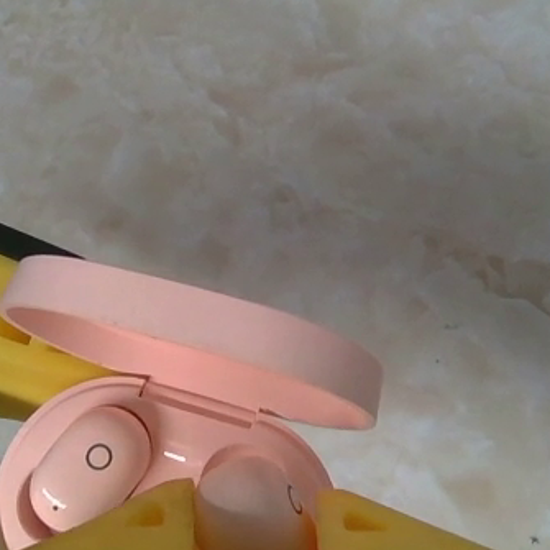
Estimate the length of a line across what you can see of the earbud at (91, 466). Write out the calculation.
Actual span: about 2.2 cm
Edges: (40, 519), (138, 420)
Span in the image = sqrt((138 - 40)^2 + (519 - 420)^2) = 139 px
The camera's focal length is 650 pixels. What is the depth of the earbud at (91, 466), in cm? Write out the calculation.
Distance = focal length * actual span / span in the image = 650 * 2.2 / 139 = 10.3 cm
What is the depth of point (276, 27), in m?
0.450
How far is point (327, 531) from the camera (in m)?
0.076
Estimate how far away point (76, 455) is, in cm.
10.3
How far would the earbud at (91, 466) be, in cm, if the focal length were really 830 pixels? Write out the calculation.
Distance = focal length * actual span / span in the image = 830 * 2.2 / 139 = 13.1 cm
